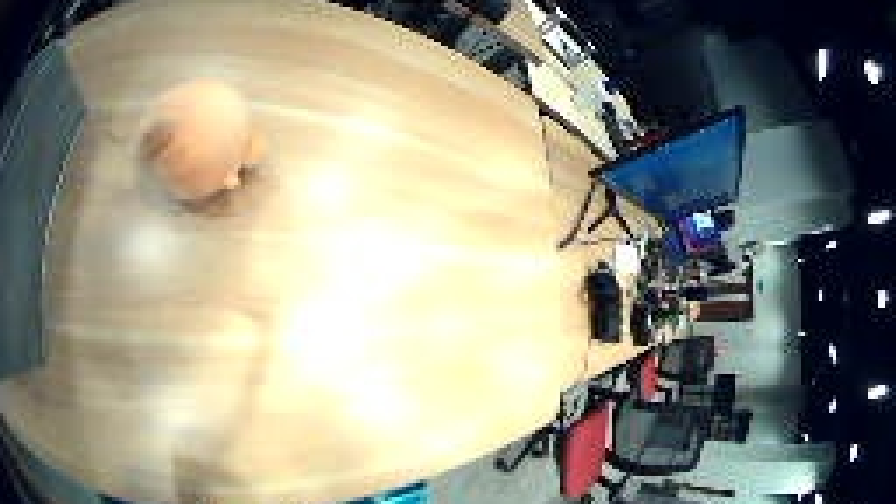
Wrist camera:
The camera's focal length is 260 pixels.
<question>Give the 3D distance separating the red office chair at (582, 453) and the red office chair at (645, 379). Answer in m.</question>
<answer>0.983 m</answer>
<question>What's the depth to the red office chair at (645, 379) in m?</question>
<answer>1.492 m</answer>
